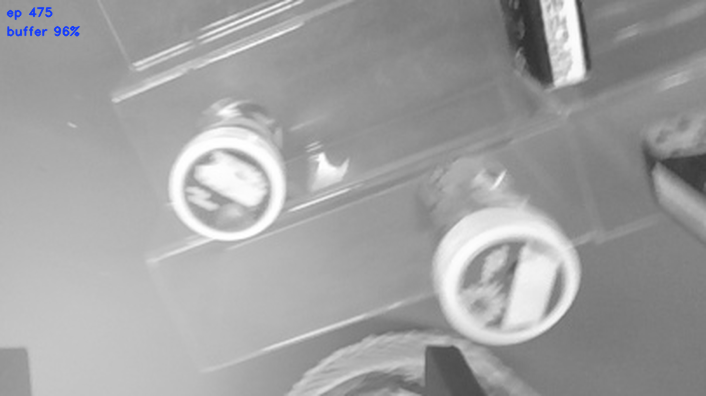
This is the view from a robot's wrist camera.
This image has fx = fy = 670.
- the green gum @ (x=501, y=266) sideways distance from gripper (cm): 10.0 to the right
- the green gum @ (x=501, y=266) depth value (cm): 26.7
